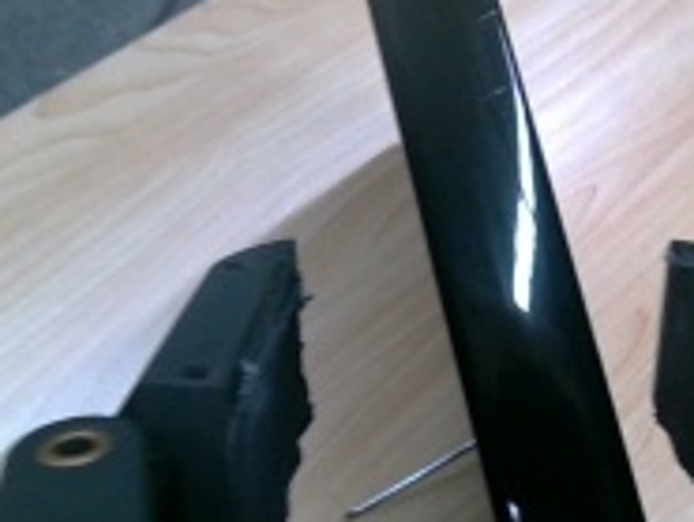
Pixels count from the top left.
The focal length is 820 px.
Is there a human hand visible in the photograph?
No, there is not.
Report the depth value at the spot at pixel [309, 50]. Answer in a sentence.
The camera is 40.0 cm from the spot at pixel [309, 50].
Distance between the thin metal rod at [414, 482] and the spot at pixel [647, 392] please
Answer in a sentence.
They're about 12.2 cm apart.
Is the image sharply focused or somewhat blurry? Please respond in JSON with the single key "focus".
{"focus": "somewhat blurry"}
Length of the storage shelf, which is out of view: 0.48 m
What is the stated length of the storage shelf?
0.48 m
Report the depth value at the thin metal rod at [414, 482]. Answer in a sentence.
The camera is 34.8 cm from the thin metal rod at [414, 482].
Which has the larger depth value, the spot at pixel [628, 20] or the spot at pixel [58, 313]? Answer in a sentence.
That's the spot at pixel [628, 20].
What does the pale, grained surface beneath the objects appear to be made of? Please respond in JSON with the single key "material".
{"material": "wood or wood-effect laminate"}
